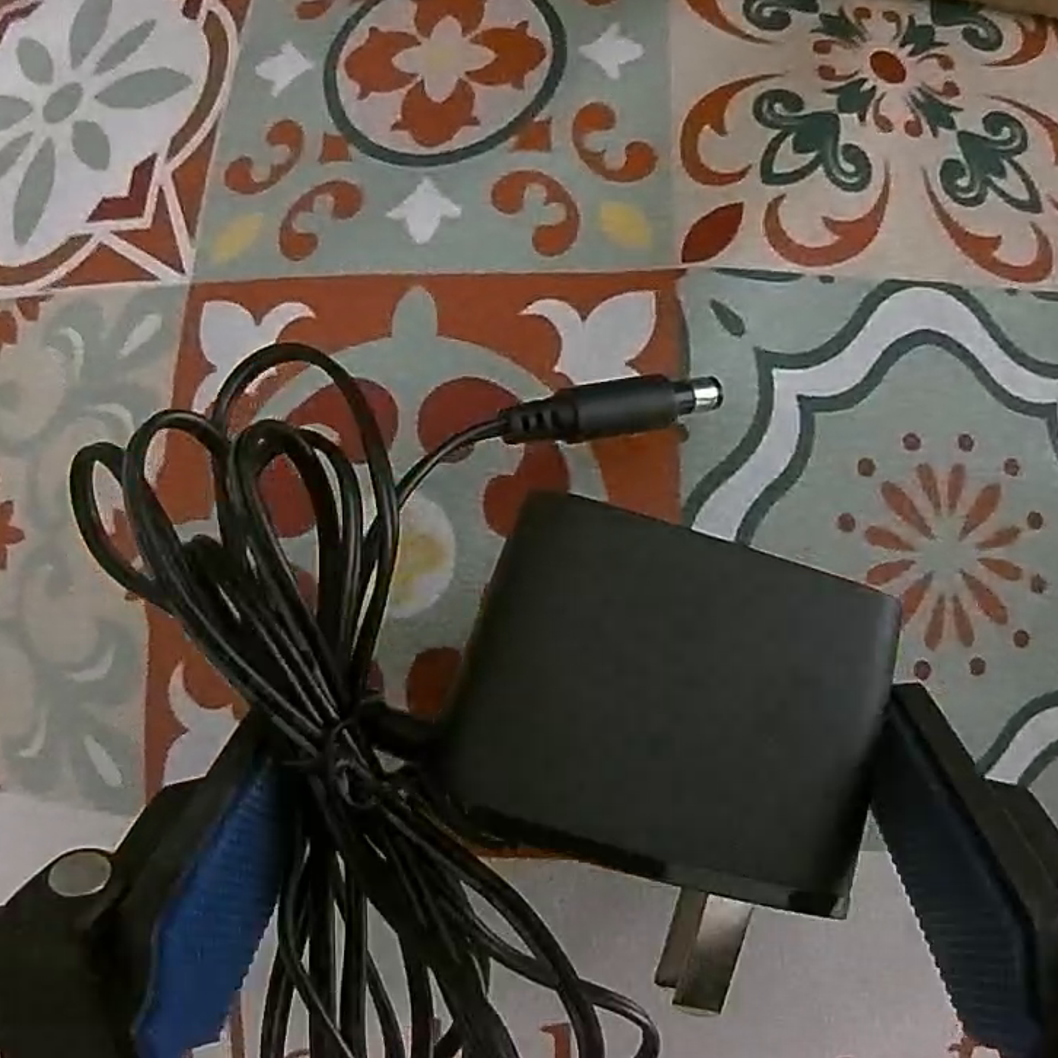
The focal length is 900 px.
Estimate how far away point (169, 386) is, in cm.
15.4
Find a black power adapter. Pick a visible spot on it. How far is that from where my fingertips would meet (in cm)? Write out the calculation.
Where the fingertips would meet: pixel (590, 700), depth: about 13.1 cm
Black power adapter: pixel (671, 701), depth: about 10.0 cm
Ahead = object depth - fingertip depth = 10.0 - 13.1 = -3.1 cm
Right of the fingertips: about 0.9 cm
Down from the fingertips: about -0.8 cm
Distance = sqrt(ahead^2 + right^2 + down^2) = sqrt((-3.1)^2 + 0.9^2 + (-0.8)^2) = 3.3 cm
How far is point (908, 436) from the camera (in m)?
0.150
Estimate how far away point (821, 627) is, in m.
0.106
